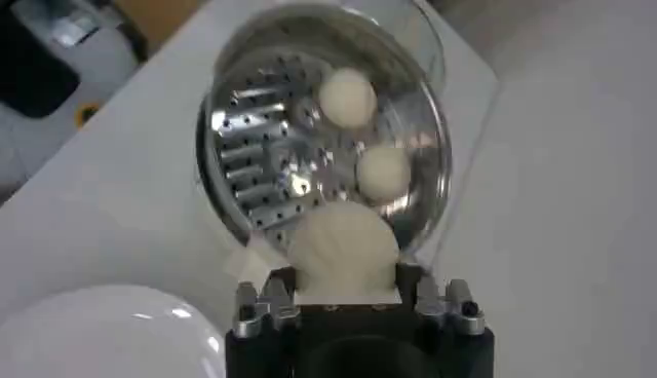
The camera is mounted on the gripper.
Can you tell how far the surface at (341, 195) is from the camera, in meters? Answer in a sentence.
From the viewpoint of this photo, the surface at (341, 195) is 0.422 m away.

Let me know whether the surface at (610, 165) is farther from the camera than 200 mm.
yes

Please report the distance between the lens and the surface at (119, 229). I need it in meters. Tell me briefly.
The depth of the surface at (119, 229) is 0.435 m.

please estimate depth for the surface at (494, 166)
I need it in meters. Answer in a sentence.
The distance from the camera to the surface at (494, 166) is 0.676 m.

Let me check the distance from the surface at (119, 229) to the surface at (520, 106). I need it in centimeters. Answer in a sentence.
The actual distance between the surface at (119, 229) and the surface at (520, 106) is close to 77.6 cm.

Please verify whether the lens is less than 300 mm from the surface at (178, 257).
no

